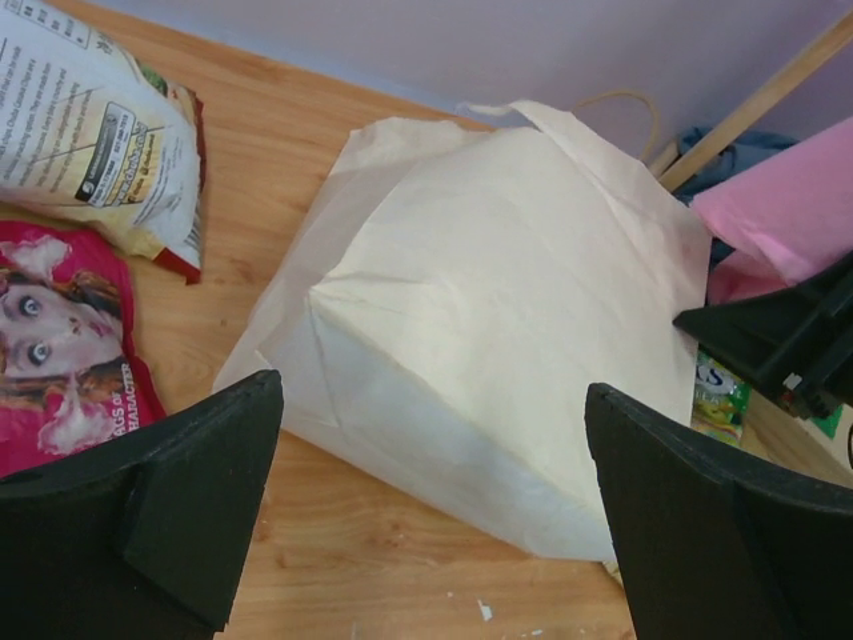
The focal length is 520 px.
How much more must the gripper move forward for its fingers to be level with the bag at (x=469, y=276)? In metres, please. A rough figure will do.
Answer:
0.12 m.
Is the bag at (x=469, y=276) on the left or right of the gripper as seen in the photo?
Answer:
Right.
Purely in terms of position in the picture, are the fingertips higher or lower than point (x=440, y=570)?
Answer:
Higher.
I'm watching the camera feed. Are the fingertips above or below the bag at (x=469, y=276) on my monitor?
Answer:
Below.
